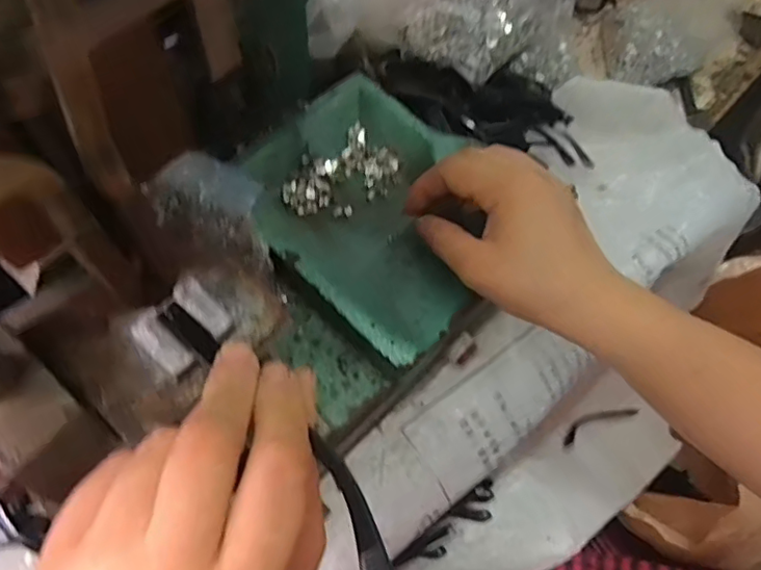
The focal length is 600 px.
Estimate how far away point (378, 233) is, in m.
0.398
